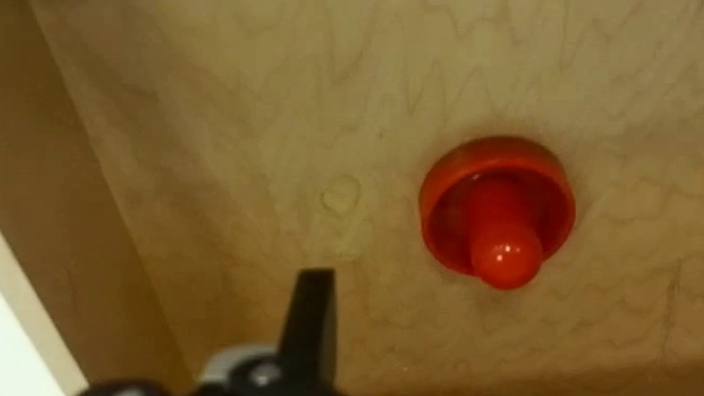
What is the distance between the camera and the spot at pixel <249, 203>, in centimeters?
roughly 38.0 cm
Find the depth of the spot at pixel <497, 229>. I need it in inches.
roughly 13.3 in
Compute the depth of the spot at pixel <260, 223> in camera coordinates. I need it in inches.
roughly 15.3 in
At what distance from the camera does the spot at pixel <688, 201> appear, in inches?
roughly 15.1 in
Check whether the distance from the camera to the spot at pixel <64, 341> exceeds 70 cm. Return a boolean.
false
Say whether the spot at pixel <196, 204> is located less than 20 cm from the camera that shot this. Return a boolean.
false
